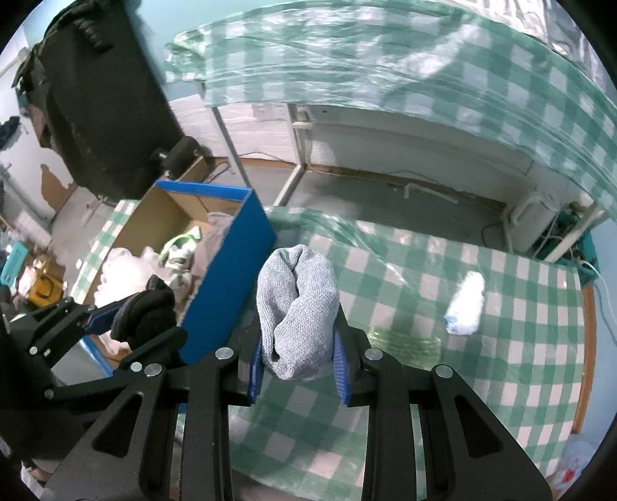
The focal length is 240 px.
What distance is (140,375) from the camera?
0.197 ft

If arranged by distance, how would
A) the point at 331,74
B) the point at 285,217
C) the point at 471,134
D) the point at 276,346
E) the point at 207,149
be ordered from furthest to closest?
the point at 207,149 → the point at 471,134 → the point at 285,217 → the point at 331,74 → the point at 276,346

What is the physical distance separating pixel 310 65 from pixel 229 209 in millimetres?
248

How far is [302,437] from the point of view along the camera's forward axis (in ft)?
0.718

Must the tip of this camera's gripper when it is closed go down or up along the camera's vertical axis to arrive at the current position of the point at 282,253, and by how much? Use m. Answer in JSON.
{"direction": "up", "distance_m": 0.035}

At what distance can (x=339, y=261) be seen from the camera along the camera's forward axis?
33.5 cm

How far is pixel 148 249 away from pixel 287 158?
0.797 metres

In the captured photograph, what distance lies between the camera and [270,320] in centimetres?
9.3

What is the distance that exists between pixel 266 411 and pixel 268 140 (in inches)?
38.28

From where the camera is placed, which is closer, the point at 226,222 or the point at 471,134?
the point at 226,222

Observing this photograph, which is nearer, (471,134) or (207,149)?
(471,134)

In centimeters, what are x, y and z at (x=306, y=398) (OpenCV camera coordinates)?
(0.9, 18.0, 24.8)

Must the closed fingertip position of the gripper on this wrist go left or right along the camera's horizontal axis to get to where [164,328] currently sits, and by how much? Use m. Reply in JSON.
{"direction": "left", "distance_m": 0.092}

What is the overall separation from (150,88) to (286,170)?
0.789 m

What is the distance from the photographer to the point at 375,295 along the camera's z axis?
309mm

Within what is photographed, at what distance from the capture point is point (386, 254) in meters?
0.329

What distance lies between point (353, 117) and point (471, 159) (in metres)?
0.435

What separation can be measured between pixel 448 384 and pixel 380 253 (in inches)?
11.23

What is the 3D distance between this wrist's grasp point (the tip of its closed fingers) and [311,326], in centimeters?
4.4

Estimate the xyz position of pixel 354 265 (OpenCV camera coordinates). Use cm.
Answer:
(7.9, 2.3, 33.1)

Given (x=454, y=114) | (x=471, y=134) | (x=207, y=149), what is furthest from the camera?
(x=207, y=149)

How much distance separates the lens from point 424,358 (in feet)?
0.816

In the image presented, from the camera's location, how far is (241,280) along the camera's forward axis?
0.309 m

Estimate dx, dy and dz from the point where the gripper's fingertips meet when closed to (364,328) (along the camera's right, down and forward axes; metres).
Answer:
(0.084, 0.066, 0.159)

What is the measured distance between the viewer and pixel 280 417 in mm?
235

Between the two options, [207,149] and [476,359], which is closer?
[476,359]

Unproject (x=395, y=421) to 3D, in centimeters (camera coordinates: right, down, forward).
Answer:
(2.6, 4.5, 4.7)
